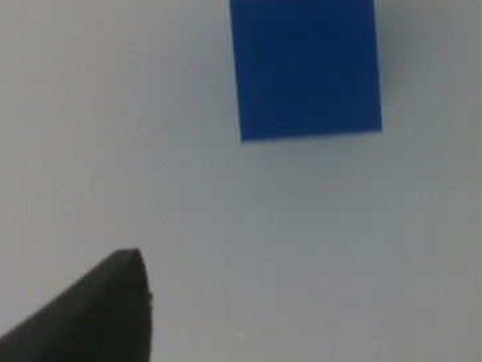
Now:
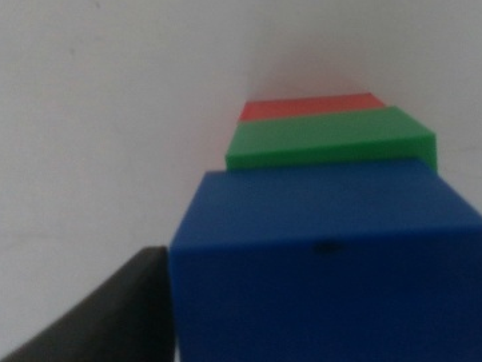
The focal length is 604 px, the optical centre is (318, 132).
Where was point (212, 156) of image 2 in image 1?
out of view
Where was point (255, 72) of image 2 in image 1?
out of view
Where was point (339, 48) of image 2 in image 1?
out of view
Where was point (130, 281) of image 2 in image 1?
on the gripper
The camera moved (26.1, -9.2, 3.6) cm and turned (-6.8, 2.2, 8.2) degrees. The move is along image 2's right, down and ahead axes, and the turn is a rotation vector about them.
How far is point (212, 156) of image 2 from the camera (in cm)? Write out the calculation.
Same point in image 1: out of view, so can't triangulate
Estimated depth ≈ 23.9 cm
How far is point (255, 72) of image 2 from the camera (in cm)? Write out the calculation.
Same point in image 1: out of view, so can't triangulate
Estimated depth ≈ 23.6 cm
